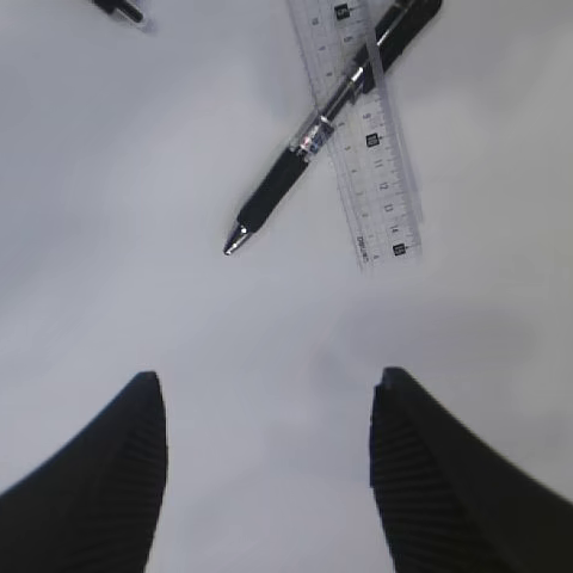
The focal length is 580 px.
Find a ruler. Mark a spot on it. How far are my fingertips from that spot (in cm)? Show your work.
Where the fingertips would meet: pixel (266, 386), depth: about 12.1 cm
Ruler: pixel (367, 146), depth: about 24.6 cm
Forward = object depth - fingertip depth = 24.6 - 12.1 = 12.5 cm
Right of the fingertips: about 4.1 cm
Down from the fingertips: about -7.5 cm
Total distance = sqrt(forward^2 + right^2 + down^2) = sqrt(12.5^2 + 4.1^2 + (-7.5)^2) = 15.1 cm
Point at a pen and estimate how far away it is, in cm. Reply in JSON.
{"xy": [297, 160], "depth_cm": 24.6}
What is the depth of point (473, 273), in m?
0.29
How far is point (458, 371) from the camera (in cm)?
31.9
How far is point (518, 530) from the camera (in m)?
0.07
